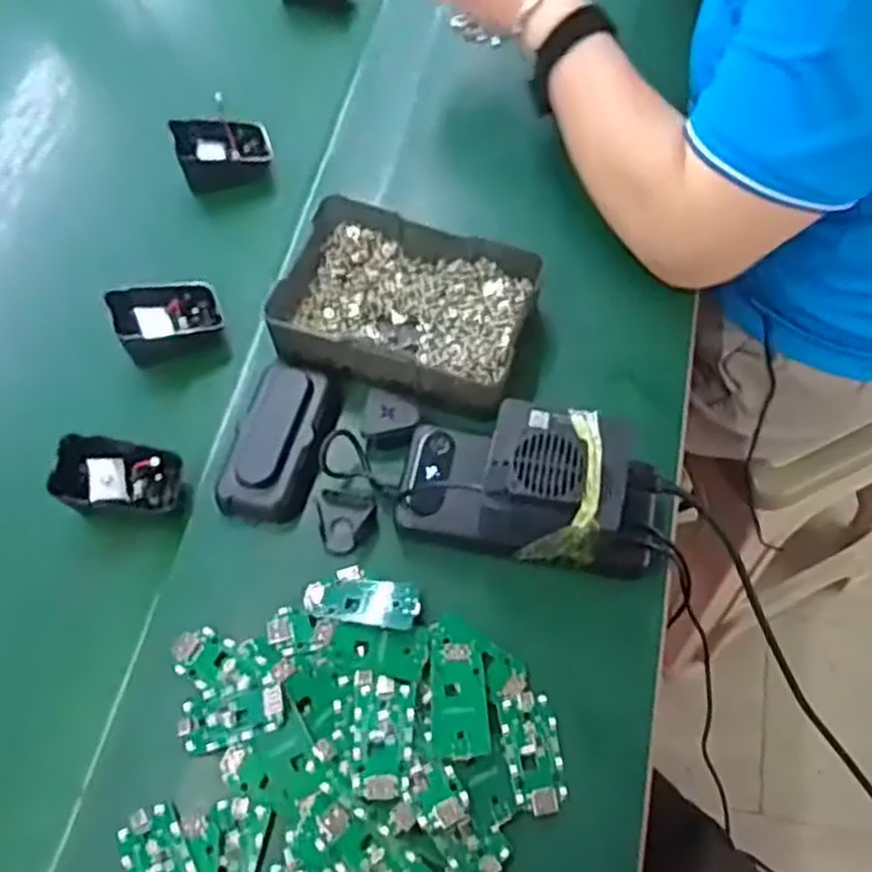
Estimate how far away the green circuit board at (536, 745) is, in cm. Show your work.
Endpoints: (521, 689), (544, 817)
Actual size ≈ 7.2 cm
Size in pixels = √((544 - 521)² + (817 - 689)²) = 130 px
Focal length ≈ 800 px
Depth = focal length × actual size / size in pixels = 800 × 7.2 / 130 = 44.3 cm
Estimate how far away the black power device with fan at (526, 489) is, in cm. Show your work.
Endpoints: (407, 458), (657, 504)
Actual size ≈ 14.9 cm
Size in pixels = √((657 - 407)² + (504 - 458)²) = 254 px
Depth = focal length × actual size / size in pixels = 800 × 14.9 / 254 = 46.9 cm
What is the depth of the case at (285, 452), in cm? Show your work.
Endpoints: (308, 369), (249, 521)
Actual size ≈ 10.1 cm
Size in pixels = √((308 - 249)² + (521 - 369)²) = 163 px
Depth = focal length × actual size / size in pixels = 800 × 10.1 / 163 = 49.6 cm
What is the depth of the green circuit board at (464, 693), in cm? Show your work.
Endpoints: (451, 624), (462, 762)
Actual size ≈ 7.7 cm
Size in pixels = √((462 - 451)² + (762 - 624)²) = 138 px
Depth = focal length × actual size / size in pixels = 800 × 7.7 / 138 = 44.6 cm
